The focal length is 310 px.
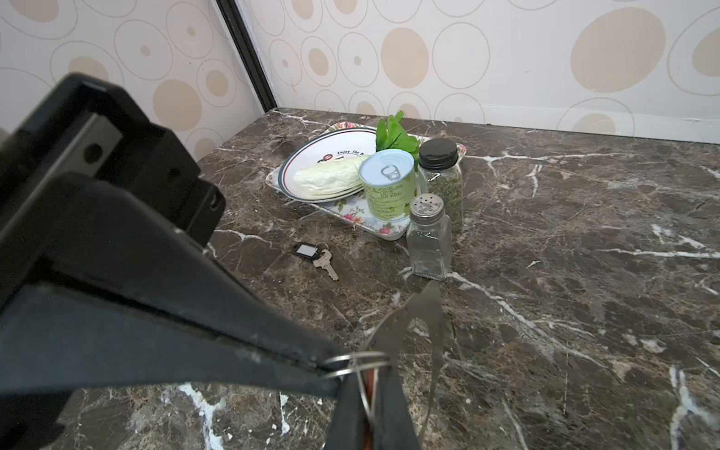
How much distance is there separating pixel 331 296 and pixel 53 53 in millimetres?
634

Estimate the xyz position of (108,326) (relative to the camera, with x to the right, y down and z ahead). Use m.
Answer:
(-0.058, 0.022, 0.074)

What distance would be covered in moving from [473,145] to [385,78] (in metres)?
0.255

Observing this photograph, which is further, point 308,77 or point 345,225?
point 308,77

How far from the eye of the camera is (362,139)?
561 mm

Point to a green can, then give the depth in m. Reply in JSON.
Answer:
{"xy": [389, 189], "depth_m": 0.383}

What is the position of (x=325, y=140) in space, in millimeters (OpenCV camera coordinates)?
(-65, -153, 589)

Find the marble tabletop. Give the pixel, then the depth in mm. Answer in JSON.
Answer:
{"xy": [598, 297], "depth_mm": 286}

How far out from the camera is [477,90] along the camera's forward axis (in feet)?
1.803

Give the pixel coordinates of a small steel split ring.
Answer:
[363, 363]

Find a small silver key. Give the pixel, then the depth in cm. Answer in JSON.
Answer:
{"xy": [326, 264], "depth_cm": 39.8}

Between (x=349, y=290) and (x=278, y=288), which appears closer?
(x=349, y=290)

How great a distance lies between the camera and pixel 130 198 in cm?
8.1

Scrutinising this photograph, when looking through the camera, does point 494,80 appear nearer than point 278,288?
No

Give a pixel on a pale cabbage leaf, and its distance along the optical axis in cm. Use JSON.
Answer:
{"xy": [327, 176], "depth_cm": 45.5}

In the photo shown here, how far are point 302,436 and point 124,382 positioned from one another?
9.45 inches

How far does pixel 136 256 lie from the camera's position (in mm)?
78

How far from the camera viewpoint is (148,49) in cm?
64.4

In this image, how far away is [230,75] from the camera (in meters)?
0.794

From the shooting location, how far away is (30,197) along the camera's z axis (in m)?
0.080

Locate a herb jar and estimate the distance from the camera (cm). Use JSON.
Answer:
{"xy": [448, 184], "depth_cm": 33.3}

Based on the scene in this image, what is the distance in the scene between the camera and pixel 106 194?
79 millimetres

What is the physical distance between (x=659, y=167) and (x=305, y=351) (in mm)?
500
